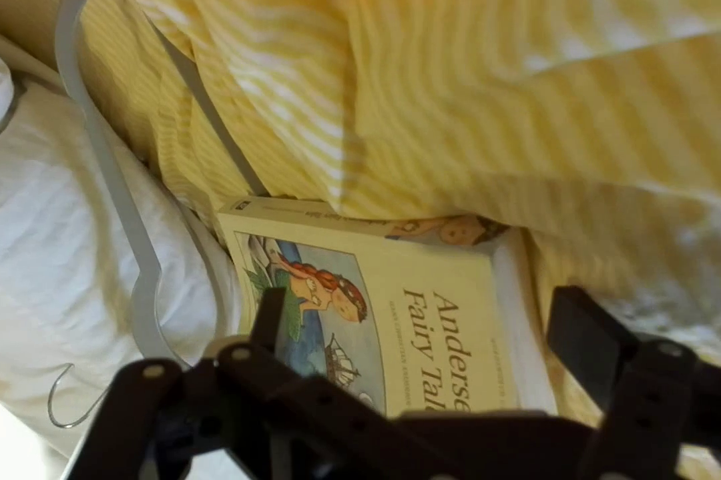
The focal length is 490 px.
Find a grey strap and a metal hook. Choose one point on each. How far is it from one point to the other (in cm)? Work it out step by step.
Grey strap: at (188, 71), depth ≈ 26.8 cm
Metal hook: at (69, 365), depth ≈ 36.3 cm
Offset in the image plane ≈ 21.8 cm
Depth offset = 36.3 − 26.8 = 9.5 cm
Distance = √(offset in the image plane² + depth offset²) = √(21.8² + 9.5²) = 23.8 cm
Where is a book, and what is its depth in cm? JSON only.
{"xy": [410, 324], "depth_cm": 21.6}
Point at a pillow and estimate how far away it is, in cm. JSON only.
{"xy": [19, 271], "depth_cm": 30.8}
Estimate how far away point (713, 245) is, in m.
0.110
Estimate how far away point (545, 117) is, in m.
0.118
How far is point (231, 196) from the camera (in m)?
0.340
